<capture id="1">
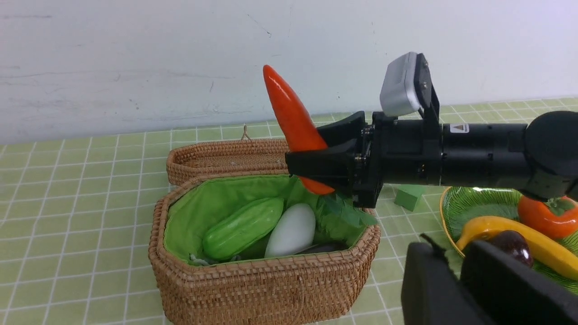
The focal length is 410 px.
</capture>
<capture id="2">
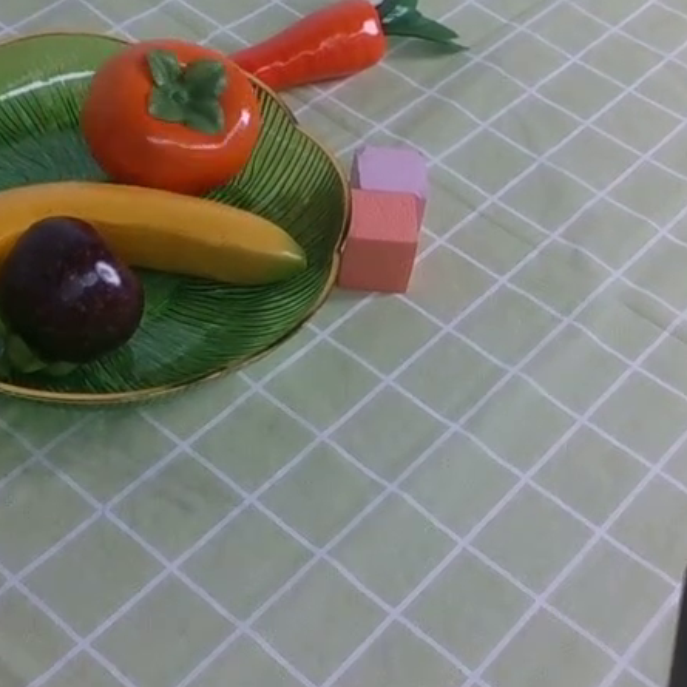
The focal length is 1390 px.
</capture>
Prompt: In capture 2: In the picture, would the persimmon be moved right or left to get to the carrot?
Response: right

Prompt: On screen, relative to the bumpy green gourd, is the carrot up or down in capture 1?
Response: up

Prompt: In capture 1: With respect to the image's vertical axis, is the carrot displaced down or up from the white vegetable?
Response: up

